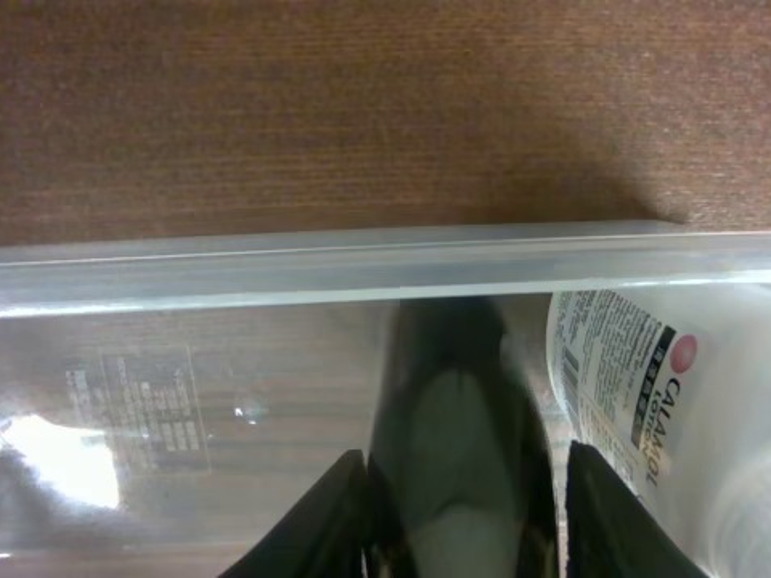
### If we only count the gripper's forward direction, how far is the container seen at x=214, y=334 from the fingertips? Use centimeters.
The gripper's remaining advance to be level with the container seen at x=214, y=334 is 7.9 centimeters.

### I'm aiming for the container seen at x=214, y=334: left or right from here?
To reach the container seen at x=214, y=334, the hand has to go left.

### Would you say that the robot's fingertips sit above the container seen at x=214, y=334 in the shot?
No.

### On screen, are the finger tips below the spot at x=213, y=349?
Yes.

